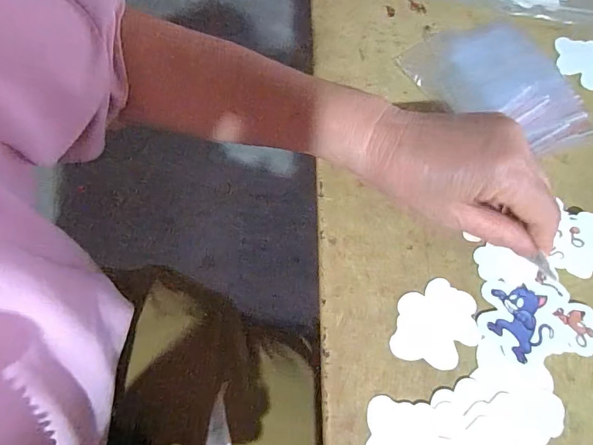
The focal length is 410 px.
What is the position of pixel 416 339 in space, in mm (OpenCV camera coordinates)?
(81, 78, 270)

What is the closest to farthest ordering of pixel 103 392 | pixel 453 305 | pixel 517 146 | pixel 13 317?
1. pixel 517 146
2. pixel 13 317
3. pixel 453 305
4. pixel 103 392

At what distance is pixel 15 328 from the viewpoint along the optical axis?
9.73 inches

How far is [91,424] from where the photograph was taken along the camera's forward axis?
0.301 metres

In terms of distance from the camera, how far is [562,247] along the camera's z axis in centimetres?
28.1

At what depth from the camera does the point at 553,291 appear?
0.274 metres

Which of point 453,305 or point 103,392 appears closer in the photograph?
point 453,305

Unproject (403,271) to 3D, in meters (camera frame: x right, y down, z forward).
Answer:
(0.077, 0.035, 0.289)

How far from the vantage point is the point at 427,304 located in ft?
0.910

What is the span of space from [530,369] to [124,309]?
29.9 cm

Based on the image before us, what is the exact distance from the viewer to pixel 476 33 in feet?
1.202

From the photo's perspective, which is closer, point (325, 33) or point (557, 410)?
point (557, 410)

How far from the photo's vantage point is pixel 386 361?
26.7cm

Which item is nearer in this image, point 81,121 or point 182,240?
point 81,121

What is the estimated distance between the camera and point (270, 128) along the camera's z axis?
11.17 inches

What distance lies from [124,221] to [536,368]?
0.410 m

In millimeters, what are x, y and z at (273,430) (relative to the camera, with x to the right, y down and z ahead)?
(-19, 170, 339)

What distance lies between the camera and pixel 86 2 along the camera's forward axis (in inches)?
11.08

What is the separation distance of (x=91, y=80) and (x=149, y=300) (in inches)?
7.93

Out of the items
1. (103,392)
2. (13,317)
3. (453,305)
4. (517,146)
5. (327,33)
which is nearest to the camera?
(517,146)

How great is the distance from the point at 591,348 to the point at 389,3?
33.9cm

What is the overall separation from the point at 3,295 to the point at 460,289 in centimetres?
28.3

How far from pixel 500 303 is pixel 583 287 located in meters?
0.062
